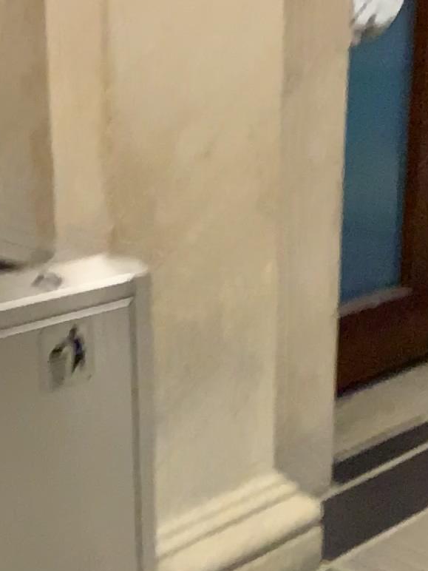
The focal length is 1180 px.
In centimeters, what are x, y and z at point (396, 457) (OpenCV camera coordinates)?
(59, 55, 376)

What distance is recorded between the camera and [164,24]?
95.7 inches

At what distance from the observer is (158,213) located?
250 cm

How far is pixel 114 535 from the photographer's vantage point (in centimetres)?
197

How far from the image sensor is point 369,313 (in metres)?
4.49

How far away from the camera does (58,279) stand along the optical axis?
6.16ft

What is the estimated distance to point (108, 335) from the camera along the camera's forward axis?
73.7 inches

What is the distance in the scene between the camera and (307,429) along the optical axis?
11.1 feet

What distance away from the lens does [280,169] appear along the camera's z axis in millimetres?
3086

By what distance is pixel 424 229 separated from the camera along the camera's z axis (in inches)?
182
